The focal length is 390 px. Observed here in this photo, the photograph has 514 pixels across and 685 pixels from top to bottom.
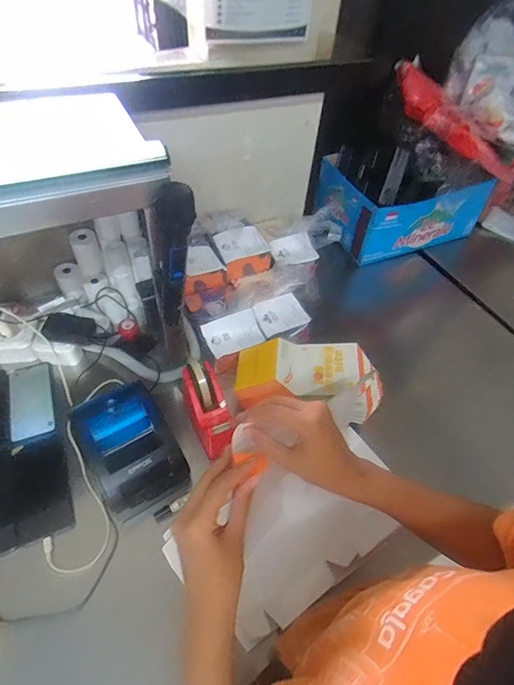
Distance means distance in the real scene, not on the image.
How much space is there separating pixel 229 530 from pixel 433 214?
918mm

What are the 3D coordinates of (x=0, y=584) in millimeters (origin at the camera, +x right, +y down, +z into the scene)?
(-352, 332, 540)

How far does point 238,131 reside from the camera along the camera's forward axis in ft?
2.74

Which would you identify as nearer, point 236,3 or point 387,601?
point 387,601

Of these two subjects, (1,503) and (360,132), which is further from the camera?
(360,132)

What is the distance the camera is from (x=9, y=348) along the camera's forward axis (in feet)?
2.46

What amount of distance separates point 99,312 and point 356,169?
29.20 inches

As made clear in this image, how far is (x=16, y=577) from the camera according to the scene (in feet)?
1.79

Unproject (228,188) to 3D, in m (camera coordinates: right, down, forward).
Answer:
(-0.068, -0.361, 0.920)

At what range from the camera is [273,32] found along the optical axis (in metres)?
0.71

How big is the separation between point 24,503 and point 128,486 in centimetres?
18.1

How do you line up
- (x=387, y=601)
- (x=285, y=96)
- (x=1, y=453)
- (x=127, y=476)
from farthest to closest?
(x=285, y=96), (x=1, y=453), (x=127, y=476), (x=387, y=601)

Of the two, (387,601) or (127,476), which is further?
(127,476)

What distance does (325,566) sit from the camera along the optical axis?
21.88 inches

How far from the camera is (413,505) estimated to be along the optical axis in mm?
395

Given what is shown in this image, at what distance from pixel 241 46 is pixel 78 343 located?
0.62 meters

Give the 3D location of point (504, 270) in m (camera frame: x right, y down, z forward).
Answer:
(0.786, -0.229, 1.248)

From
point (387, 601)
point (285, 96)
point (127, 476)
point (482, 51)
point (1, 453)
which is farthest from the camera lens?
point (482, 51)

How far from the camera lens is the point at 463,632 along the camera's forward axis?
24.5 centimetres

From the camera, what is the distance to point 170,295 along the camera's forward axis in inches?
24.11

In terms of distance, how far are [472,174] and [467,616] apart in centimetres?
101.3

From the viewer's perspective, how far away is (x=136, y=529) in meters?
0.60

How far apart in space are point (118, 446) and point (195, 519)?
28.8cm
